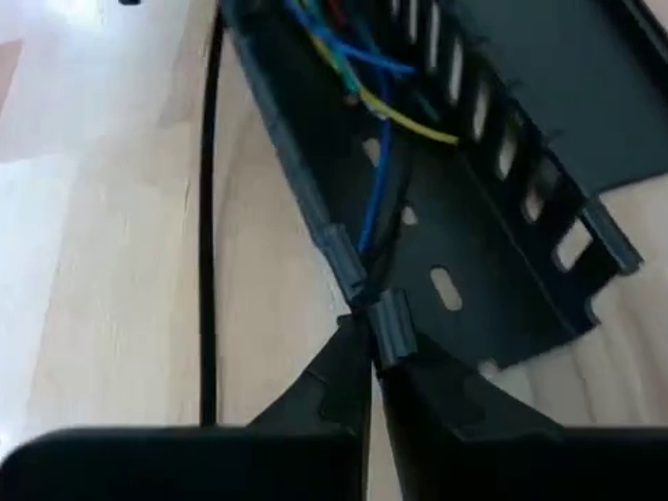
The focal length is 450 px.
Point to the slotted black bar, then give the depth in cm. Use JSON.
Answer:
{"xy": [496, 265], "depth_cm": 12.9}

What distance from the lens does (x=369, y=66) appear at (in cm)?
15.7

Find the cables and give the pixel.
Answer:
(375,209)

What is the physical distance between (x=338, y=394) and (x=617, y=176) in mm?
107

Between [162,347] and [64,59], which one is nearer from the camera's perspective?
[162,347]

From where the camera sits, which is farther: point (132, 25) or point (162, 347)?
point (132, 25)

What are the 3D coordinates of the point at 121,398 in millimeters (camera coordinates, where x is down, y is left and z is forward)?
(44, 63, 132)

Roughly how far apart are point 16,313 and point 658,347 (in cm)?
19.0

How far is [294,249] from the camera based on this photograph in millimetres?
136

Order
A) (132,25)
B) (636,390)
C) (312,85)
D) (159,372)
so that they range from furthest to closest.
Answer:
(132,25) > (312,85) > (159,372) > (636,390)

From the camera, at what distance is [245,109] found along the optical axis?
0.520 ft

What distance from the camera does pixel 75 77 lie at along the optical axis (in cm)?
17.9

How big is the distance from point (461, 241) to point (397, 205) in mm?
22

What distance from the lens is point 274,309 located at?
0.132 meters

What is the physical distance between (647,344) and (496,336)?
0.116 ft

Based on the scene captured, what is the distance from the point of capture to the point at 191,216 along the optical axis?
148 mm

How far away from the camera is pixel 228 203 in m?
0.146

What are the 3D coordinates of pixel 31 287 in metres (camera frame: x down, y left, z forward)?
(0.013, 0.103, 0.151)

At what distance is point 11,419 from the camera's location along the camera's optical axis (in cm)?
13.7
